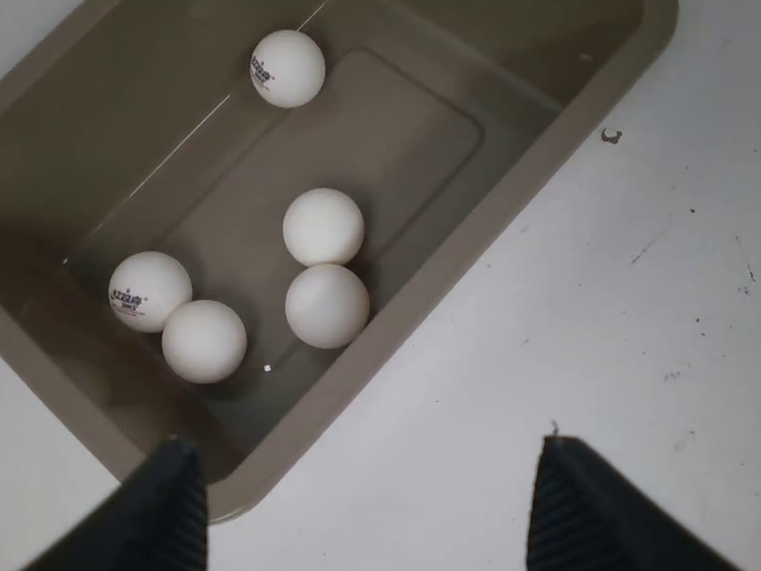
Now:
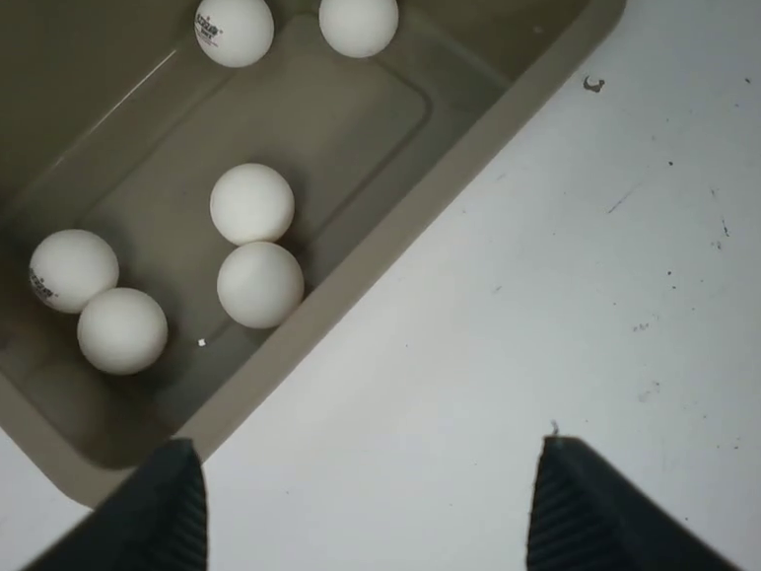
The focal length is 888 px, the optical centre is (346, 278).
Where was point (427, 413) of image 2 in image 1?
[490, 432]
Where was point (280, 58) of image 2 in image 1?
[333, 94]
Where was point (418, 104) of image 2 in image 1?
[470, 131]
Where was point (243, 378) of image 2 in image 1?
[313, 393]
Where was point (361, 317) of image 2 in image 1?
[421, 339]
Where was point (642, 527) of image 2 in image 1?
on the gripper
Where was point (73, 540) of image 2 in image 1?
on the gripper
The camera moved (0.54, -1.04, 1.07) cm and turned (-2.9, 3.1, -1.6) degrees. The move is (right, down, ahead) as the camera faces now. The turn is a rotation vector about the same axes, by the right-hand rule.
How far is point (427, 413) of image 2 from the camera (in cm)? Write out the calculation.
Match in image 1: (490, 432)
Lens distortion: small
Without the rotation = (490, 432) rotated by (2.9, -3.1, 1.6) degrees = (437, 388)
Disparity in y = 388 - 413 = -25 px
Pixels from centre = 388 - 278 = 110 px
Depth = (focal length * move down - pixels from centre * move ahead) / disparity = (888 * (-1.04) - 110 * 1.07) / (-25) = (-923.52 - 117.7) / (-25) = -1041.22 / (-25) = 41.6 cm
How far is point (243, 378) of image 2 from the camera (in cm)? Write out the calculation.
Match in image 1: (313, 393)
Lens distortion: small
Without the rotation = (313, 393) rotated by (2.9, -3.1, 1.6) degrees = (262, 346)
Disparity in y = 346 - 378 = -32 px
Pixels from centre = 346 - 278 = 68 px
Depth = (focal length * move down - pixels from centre * move ahead) / disparity = (888 * (-1.04) - 68 * 1.07) / (-32) = (-923.52 - 72.76) / (-32) = -996.28 / (-32) = 31.1 cm
